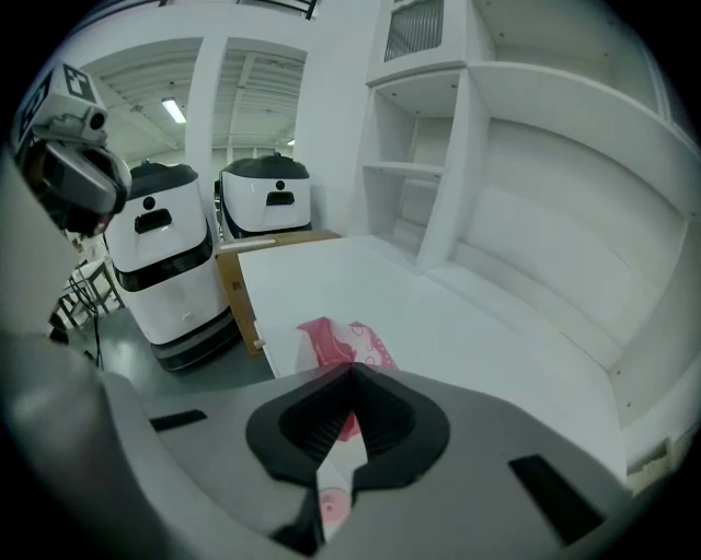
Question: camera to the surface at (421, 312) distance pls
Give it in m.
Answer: The surface at (421, 312) sits about 0.289 m away.

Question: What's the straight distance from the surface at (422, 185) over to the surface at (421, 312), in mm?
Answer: Somewhere around 514 mm.

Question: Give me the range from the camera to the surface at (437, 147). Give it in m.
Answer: Maybe 0.455 m.

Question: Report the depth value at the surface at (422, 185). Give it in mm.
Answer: 549 mm or so.

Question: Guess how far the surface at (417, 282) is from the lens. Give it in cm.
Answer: The camera is 37.7 cm from the surface at (417, 282).

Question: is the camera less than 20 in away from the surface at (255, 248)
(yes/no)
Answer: No.

